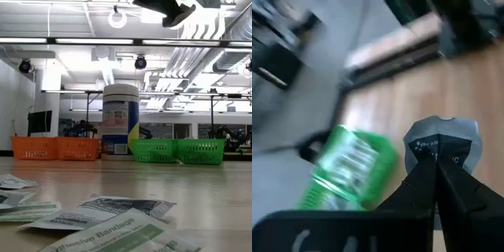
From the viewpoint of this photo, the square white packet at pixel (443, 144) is 0.3 feet away.
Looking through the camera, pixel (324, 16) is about 14.1 feet away.
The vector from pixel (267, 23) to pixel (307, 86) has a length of 5.7 feet.
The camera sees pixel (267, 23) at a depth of 13.5 feet.
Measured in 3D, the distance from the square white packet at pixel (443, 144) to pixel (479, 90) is 1.1 feet.
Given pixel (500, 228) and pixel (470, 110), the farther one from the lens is pixel (470, 110).
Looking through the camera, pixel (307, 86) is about 10.5 feet away.
